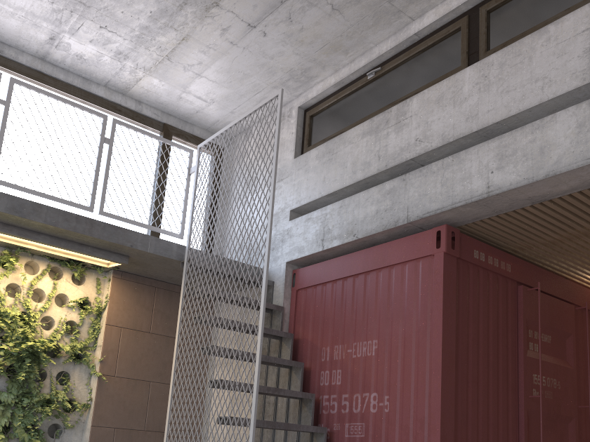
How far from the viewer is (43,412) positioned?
5514 mm

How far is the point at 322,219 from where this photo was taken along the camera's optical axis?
5920mm

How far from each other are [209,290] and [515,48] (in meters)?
2.99

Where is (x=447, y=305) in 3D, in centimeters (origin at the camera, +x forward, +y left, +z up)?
(463, -116, -64)

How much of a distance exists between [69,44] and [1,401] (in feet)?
11.5

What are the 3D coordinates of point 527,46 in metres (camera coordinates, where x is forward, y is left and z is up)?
(4.60, -1.64, 1.21)

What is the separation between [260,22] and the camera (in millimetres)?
5856

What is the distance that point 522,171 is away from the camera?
14.1 feet

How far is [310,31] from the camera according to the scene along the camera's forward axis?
5.92m

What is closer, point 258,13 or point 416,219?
point 416,219

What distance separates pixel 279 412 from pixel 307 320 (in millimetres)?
914

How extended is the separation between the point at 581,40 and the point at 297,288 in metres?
3.18

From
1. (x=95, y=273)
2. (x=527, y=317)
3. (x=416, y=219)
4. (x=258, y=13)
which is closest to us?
(x=416, y=219)

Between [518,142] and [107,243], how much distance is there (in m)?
3.48

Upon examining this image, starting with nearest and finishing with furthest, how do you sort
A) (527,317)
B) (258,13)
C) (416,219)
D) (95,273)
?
(416,219), (527,317), (258,13), (95,273)

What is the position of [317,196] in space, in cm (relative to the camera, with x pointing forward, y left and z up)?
(609, -22, 23)

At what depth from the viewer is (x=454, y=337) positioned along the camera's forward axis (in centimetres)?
460

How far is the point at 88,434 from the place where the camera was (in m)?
5.70

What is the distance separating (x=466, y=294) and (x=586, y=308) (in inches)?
63.2

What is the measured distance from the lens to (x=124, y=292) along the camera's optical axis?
628 centimetres

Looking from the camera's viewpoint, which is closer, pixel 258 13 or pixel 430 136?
pixel 430 136

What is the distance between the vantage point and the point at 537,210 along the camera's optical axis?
4.64 meters

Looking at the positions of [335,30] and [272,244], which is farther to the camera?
[272,244]
